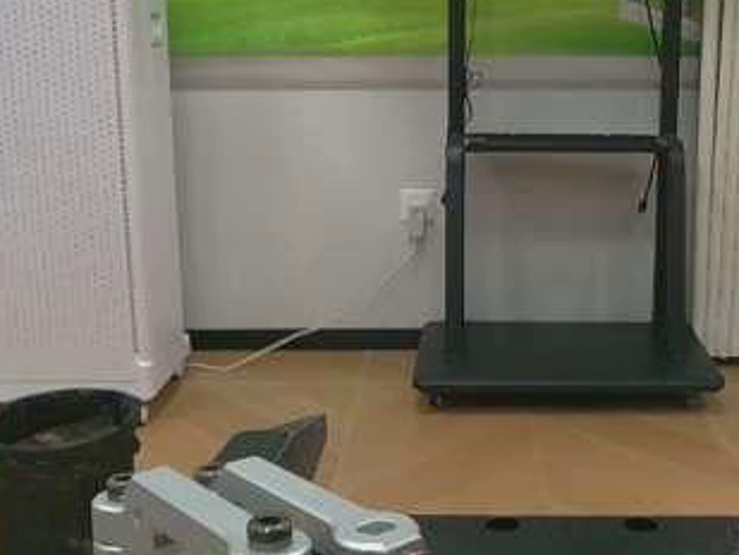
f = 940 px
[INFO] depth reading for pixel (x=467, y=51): 7.6 feet
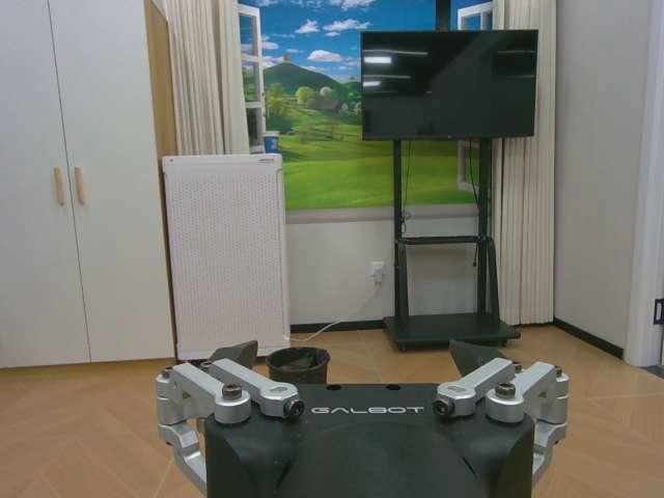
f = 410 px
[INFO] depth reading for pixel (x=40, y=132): 5.9 feet
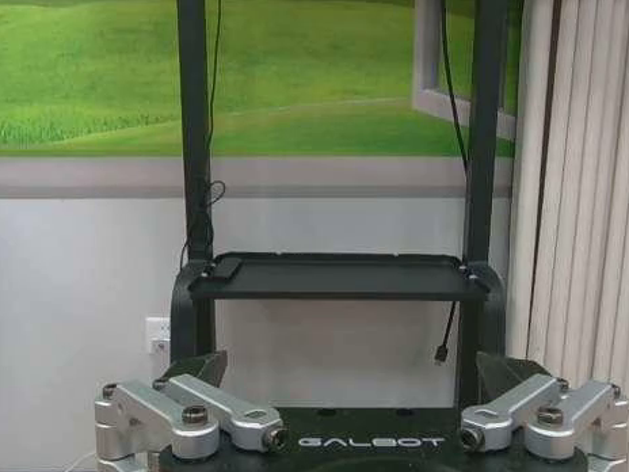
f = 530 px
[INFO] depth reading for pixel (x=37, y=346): 3.8 feet
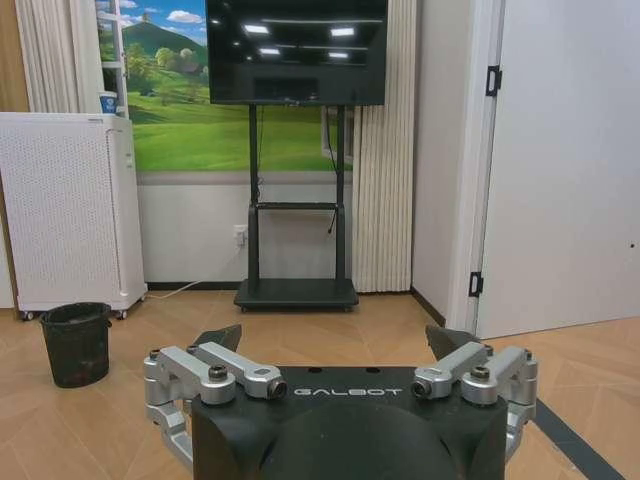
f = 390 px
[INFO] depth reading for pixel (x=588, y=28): 5.6 feet
